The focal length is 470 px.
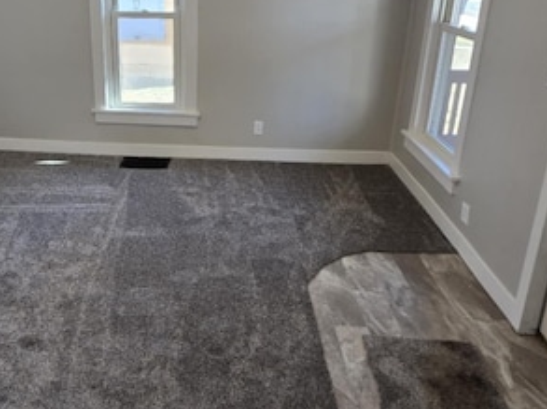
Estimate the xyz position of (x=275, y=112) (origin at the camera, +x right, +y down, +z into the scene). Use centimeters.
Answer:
(-2, -77, 381)

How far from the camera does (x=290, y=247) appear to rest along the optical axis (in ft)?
9.48

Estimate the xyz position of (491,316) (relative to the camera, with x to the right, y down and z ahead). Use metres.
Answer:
(0.98, 0.48, 2.53)

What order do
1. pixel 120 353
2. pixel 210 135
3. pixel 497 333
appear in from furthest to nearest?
1. pixel 210 135
2. pixel 497 333
3. pixel 120 353

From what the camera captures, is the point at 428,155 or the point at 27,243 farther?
the point at 428,155

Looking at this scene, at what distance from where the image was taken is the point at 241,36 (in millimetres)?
3493

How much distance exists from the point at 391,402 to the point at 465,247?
1218mm

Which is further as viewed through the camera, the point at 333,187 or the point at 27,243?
the point at 333,187

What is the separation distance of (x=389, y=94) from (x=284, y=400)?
2639 mm

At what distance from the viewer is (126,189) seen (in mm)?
3325

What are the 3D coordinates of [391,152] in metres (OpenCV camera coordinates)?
(0.91, -0.47, 4.05)

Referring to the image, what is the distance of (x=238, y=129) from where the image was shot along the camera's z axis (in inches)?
152

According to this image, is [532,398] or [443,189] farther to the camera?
[443,189]

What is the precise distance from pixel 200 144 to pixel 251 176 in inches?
21.6

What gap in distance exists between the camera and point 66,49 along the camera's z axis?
342 cm

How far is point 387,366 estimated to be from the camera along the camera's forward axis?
2.17m

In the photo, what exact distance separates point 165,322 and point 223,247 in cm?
68

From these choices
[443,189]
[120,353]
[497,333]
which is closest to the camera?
[120,353]

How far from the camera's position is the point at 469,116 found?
110 inches

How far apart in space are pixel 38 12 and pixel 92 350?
265 cm

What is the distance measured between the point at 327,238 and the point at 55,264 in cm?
159

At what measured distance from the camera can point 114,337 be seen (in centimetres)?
212

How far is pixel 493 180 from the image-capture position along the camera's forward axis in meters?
2.60
